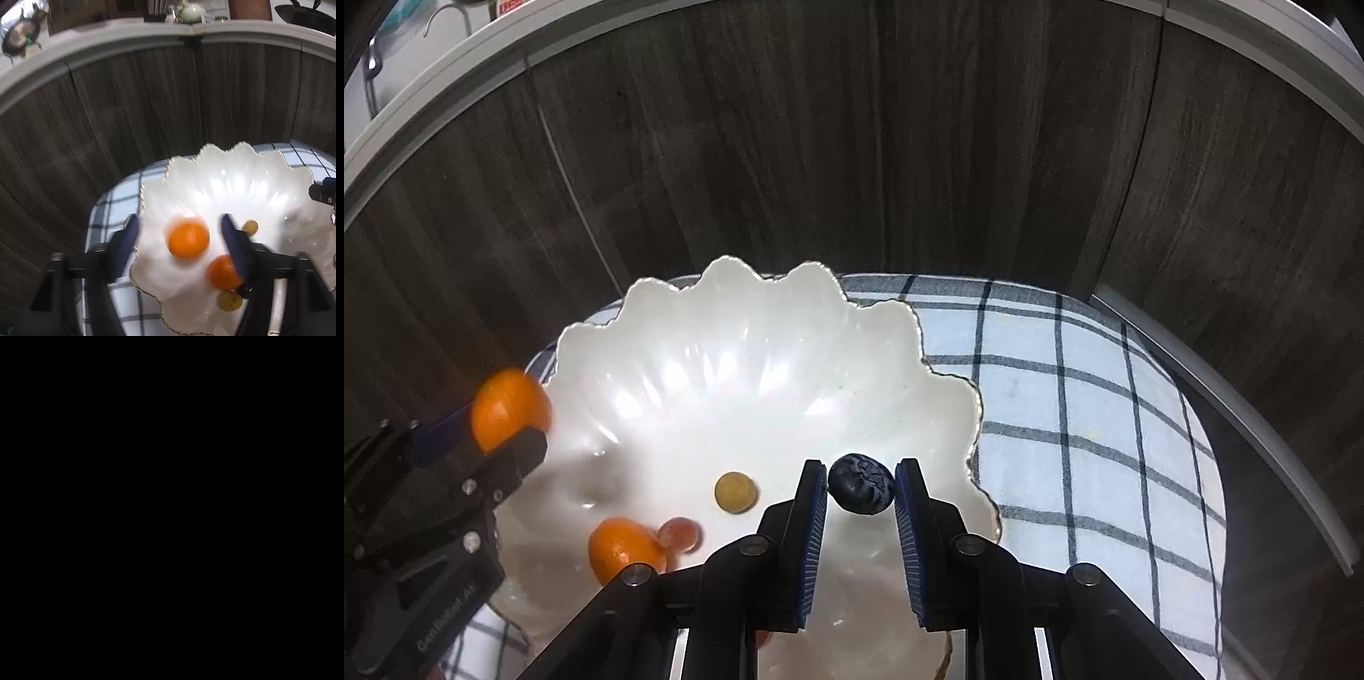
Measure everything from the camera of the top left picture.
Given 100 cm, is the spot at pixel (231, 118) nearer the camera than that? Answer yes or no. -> Yes
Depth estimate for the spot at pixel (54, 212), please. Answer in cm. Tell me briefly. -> It's 32.1 cm away.
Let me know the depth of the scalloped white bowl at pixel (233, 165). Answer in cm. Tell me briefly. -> Its depth is about 25.0 cm.
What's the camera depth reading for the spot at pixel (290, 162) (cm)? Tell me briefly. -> Close to 27.6 cm.
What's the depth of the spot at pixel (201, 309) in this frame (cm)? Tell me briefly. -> Roughly 11.8 cm from the viewpoint.
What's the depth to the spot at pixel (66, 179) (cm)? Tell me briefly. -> Around 33.1 cm.
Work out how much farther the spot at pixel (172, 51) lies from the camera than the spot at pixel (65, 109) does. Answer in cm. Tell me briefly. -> Just about 14.0 cm.
